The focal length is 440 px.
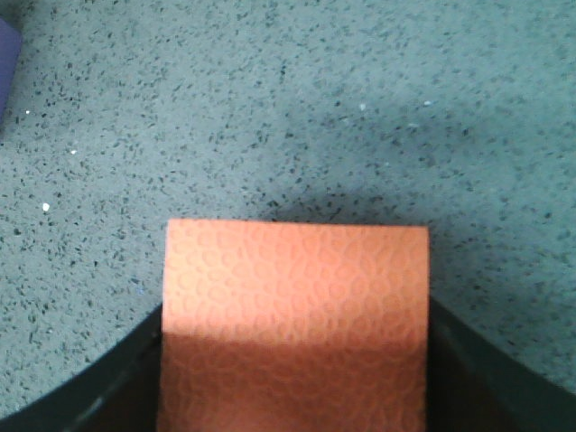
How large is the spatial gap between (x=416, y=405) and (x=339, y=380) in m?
0.02

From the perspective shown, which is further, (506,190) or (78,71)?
(78,71)

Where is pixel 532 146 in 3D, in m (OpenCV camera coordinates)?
(0.100, -0.028, 0.184)

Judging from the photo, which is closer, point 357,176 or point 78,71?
point 357,176

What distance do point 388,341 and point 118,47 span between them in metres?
0.19

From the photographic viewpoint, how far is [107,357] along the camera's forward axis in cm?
8.1

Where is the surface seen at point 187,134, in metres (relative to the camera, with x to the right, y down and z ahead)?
(-0.045, -0.037, 0.200)

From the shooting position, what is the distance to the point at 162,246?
0.630ft

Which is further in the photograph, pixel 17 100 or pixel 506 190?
pixel 17 100

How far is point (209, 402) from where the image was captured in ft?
0.25

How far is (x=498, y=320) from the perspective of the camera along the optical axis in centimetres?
17.4

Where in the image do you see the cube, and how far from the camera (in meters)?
(292,315), 0.089 meters

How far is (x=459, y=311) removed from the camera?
0.18 metres

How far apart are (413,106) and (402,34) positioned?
1.35 inches

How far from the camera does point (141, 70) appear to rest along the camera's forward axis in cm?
20.8

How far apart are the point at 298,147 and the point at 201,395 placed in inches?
5.37

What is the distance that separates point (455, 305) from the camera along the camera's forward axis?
6.95 inches

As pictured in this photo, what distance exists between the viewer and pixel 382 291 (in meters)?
0.09
